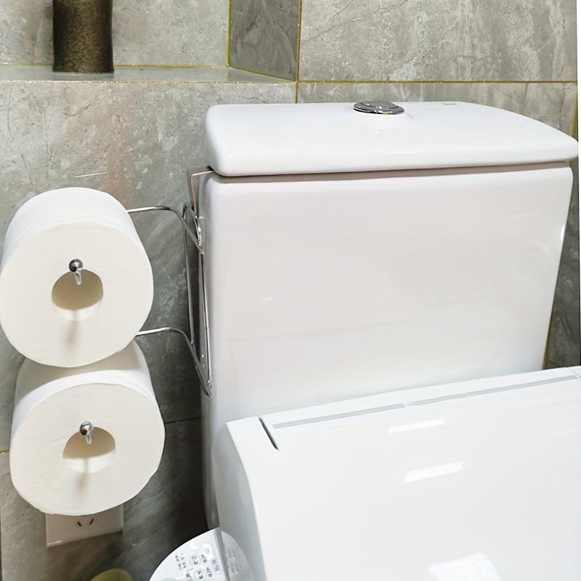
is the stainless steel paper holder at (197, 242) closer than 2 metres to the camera yes
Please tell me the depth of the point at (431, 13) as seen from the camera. 1.135 metres from the camera.
